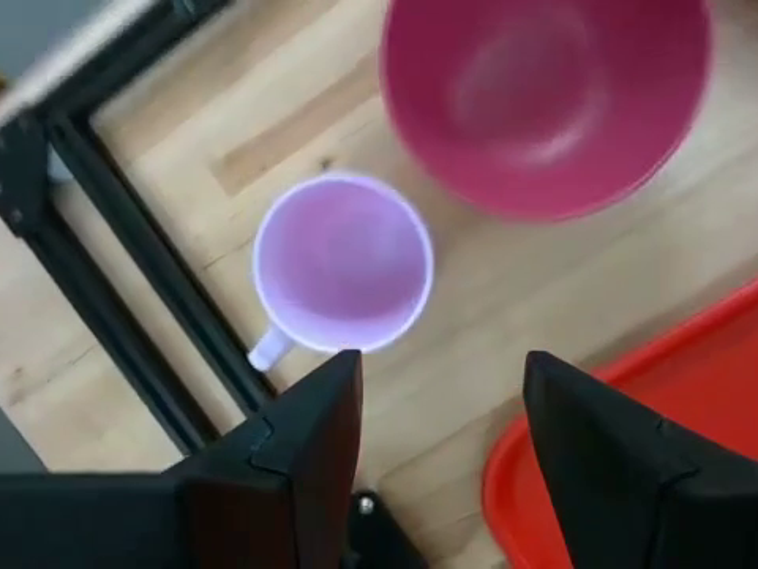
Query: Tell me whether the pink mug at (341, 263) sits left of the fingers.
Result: Yes
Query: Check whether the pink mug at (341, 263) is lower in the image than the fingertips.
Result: No.
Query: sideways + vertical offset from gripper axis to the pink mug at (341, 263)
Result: Left 2.0 inches, then down 1.5 inches.
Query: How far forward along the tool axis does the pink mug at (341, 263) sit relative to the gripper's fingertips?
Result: Roughly 8.2 inches.
